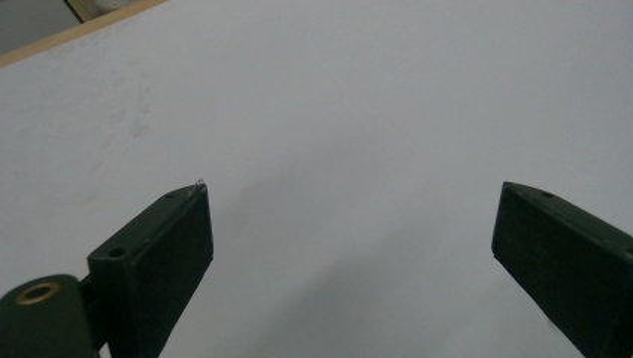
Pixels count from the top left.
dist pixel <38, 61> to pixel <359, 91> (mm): 308
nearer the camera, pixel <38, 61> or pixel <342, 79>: pixel <342, 79>
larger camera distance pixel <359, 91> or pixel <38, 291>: pixel <359, 91>
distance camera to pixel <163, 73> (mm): 261
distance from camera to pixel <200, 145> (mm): 206
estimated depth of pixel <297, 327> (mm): 135
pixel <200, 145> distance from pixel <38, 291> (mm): 154
